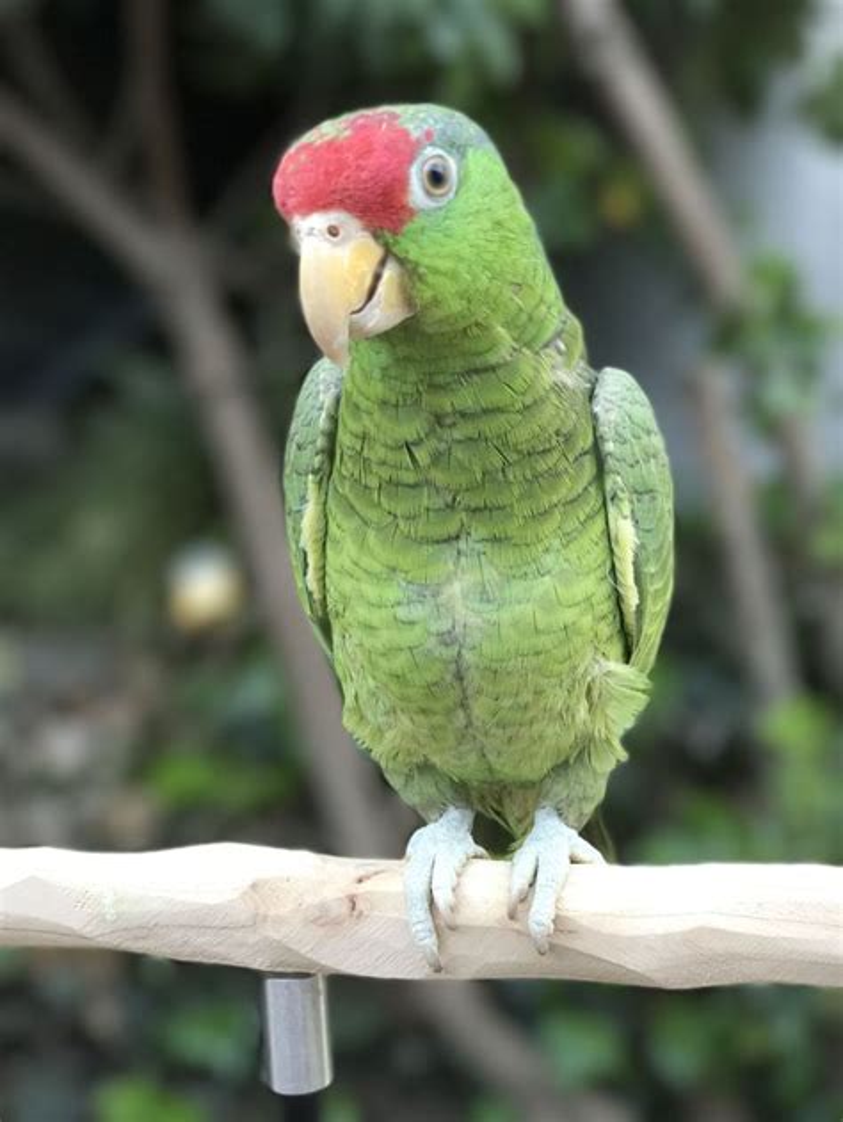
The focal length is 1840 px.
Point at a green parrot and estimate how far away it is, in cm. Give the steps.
Position in the image: (465, 504)
Edge pixels: (401, 105), (543, 945)
Span in the image = sqrt((543 - 401)^2 + (945 - 105)^2) = 852 px
Physical span ≈ 26.0 cm
Distance from the camera = focal length * physical span / span in the image = 1840 * 26.0 / 852 = 56.2 cm
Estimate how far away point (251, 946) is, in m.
0.567
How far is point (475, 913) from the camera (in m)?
0.573
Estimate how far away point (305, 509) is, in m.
0.596
